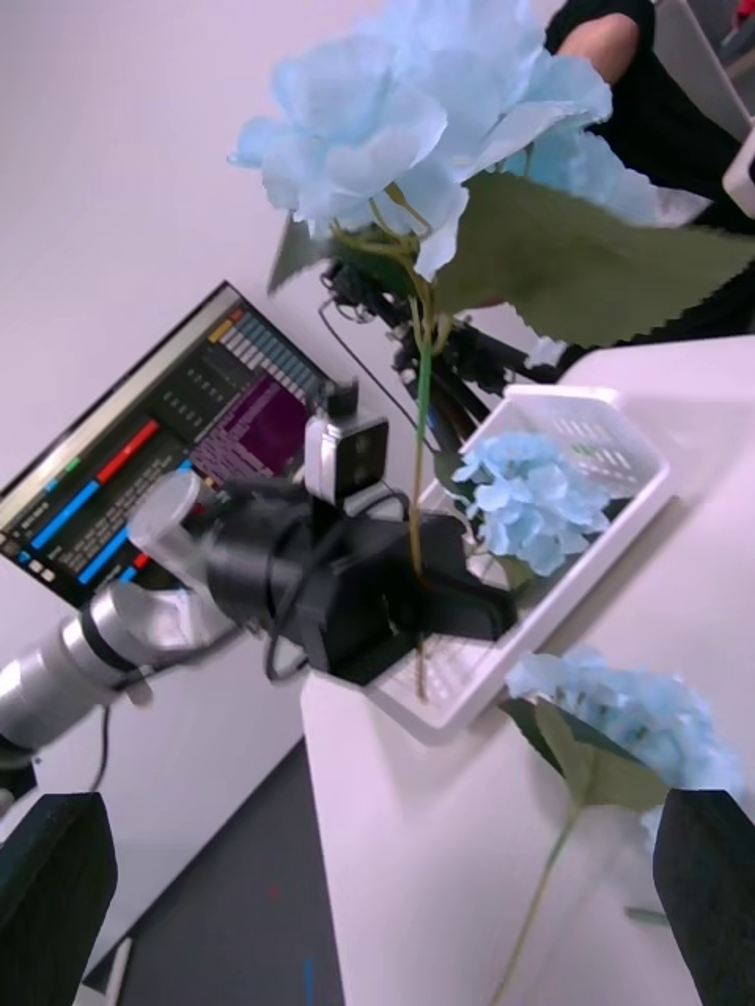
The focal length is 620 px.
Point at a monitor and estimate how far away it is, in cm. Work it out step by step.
Pixel: (156, 456)
Edges: (39, 581), (291, 344)
Apparent size = √((291 - 39)² + (581 - 344)²) = 346 px
Actual size ≈ 111.3 cm
Depth = focal length × actual size / apparent size = 620 × 111.3 / 346 = 199.4 cm
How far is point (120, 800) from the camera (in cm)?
246.4
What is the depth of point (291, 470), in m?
2.092
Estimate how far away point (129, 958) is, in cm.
250.4
